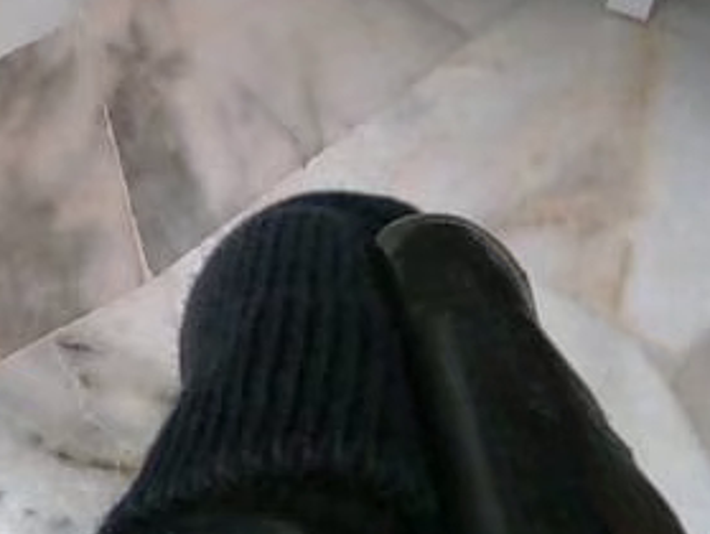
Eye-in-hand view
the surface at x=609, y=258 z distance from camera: 0.85 m.
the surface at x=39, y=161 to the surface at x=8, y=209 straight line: 0.06 m.
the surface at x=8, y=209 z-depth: 0.90 m.
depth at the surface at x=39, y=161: 0.93 m.
